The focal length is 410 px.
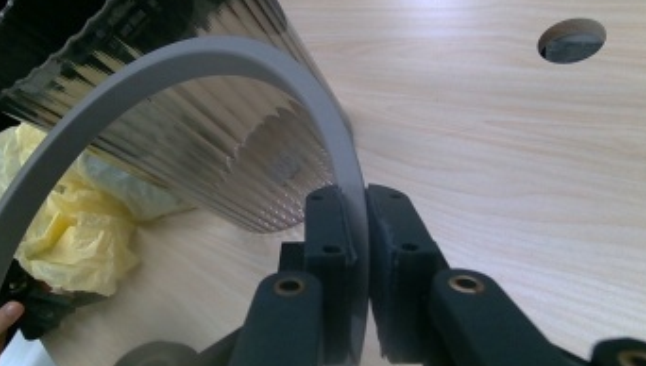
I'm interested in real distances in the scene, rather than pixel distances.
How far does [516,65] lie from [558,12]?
2.49 inches

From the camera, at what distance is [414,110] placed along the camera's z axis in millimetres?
402

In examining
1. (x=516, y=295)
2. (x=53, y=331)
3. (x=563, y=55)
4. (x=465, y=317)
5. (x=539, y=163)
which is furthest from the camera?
(x=53, y=331)

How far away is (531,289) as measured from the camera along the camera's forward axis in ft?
0.92

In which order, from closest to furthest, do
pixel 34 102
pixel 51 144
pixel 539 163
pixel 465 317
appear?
pixel 465 317, pixel 51 144, pixel 34 102, pixel 539 163

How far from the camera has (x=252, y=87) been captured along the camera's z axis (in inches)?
10.97

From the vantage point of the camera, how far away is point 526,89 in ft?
1.17

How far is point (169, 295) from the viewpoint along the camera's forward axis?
0.45 m

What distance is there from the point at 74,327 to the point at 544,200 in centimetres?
53.8

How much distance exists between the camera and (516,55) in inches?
14.82

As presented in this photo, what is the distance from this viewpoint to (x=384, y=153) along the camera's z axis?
1.294 ft

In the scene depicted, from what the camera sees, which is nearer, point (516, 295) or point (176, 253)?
point (516, 295)

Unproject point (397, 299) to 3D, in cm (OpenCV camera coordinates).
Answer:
(1.5, 2.3, 8.0)

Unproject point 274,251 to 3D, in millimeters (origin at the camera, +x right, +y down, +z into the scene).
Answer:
(-47, 68, 401)

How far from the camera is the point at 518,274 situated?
0.947 feet

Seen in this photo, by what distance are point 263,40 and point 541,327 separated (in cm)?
26.6

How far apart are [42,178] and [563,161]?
34.0 cm

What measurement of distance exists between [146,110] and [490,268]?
0.26 meters

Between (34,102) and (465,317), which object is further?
(34,102)

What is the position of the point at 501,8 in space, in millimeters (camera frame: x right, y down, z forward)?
(176, -172, 410)

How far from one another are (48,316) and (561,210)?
51.7 centimetres

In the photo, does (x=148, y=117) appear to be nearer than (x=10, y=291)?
Yes

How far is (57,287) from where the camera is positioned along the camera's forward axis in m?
0.43
